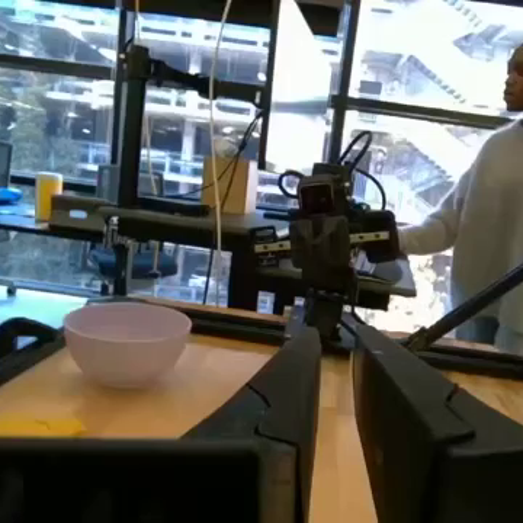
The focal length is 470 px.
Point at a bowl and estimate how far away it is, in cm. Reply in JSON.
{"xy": [124, 356], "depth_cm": 53.5}
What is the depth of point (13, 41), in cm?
300.7
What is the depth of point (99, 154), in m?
3.154
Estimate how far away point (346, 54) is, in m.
2.890
